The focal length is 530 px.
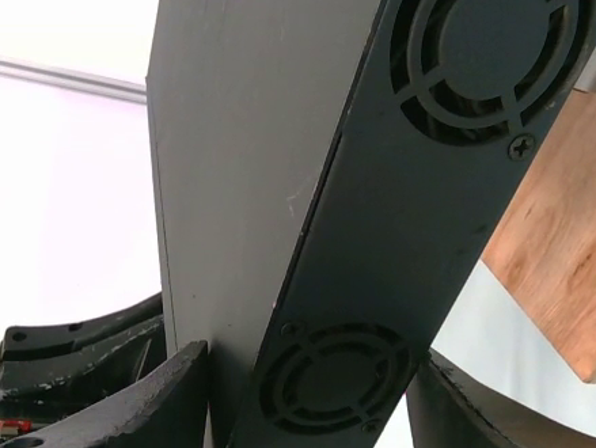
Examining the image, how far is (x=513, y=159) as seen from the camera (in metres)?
0.099

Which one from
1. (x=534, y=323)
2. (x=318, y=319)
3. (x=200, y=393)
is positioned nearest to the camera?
(x=318, y=319)

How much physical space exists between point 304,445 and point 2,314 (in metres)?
0.949

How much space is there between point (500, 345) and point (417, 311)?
39.5 cm

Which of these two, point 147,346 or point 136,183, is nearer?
point 147,346

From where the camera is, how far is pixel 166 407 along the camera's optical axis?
99 millimetres

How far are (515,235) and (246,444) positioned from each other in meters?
0.392

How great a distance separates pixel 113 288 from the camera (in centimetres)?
99.6

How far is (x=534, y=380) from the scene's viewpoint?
42.5 centimetres

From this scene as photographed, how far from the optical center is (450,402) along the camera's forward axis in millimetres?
102

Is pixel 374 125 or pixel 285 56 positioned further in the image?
pixel 285 56

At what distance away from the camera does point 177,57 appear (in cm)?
28.7

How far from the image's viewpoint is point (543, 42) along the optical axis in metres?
0.087

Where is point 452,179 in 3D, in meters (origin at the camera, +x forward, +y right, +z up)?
(0.098, 0.029, 0.008)

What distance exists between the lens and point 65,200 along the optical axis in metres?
0.991

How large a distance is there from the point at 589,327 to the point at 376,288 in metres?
0.335

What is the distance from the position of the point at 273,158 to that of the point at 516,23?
0.055 metres

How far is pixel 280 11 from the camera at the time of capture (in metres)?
0.127

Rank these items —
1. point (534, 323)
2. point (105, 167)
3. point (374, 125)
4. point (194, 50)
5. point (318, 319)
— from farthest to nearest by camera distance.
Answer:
1. point (105, 167)
2. point (534, 323)
3. point (194, 50)
4. point (318, 319)
5. point (374, 125)

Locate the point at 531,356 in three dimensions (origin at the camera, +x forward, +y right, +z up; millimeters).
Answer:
(431, 196, -111)

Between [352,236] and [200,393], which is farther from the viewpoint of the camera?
[200,393]

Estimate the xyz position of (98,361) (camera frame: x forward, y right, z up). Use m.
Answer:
(0.322, -0.122, -0.084)

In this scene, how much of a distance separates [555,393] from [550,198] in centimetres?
15.6
